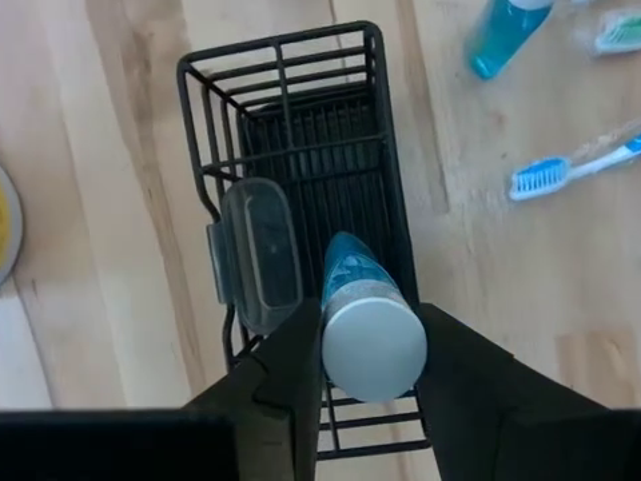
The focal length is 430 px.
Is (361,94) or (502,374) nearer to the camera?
(502,374)

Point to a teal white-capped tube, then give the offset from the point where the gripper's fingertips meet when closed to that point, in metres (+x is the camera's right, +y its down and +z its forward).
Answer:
[369,324], offset (-0.003, -0.004, -0.024)

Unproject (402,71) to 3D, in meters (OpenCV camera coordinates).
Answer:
(0.048, -0.099, 0.254)

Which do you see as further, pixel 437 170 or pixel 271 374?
pixel 437 170

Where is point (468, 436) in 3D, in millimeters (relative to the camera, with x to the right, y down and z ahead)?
(24, 32, 70)

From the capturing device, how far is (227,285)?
0.18 m

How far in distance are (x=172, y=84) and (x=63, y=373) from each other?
200mm

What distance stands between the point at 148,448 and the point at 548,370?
270 mm

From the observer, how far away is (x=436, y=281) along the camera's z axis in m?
0.26

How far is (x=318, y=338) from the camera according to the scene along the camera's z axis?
0.278 feet

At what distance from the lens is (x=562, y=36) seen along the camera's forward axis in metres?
0.24

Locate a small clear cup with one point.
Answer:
(261,251)

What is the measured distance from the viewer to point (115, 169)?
275mm

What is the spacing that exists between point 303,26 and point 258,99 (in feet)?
0.17

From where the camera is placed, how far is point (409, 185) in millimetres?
256

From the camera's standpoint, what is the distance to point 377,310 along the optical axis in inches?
3.33

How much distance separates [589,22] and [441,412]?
0.854 feet

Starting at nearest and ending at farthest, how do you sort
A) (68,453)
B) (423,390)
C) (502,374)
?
(68,453), (502,374), (423,390)

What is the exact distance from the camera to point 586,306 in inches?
9.72
